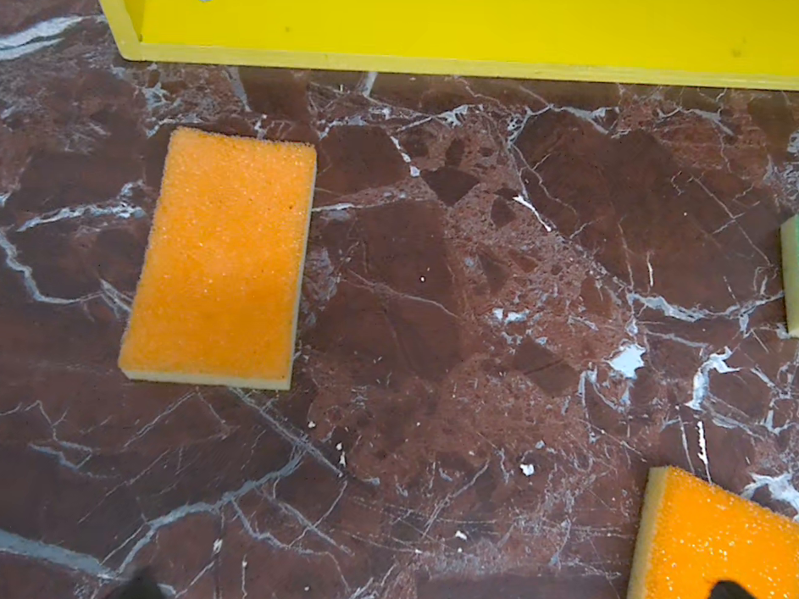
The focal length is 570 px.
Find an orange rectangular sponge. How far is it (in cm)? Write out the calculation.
Position in the image: (218, 291)
Opposite edges: (203, 383), (232, 136)
Apparent span = √((232 − 203)² + (383 − 136)²) = 249 px
True span ≈ 11.5 cm
Depth = focal length × true span ÷ apparent span = 570 × 11.5 ÷ 249 = 26.3 cm
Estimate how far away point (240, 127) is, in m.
0.312
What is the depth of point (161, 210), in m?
0.263
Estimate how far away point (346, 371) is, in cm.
27.0
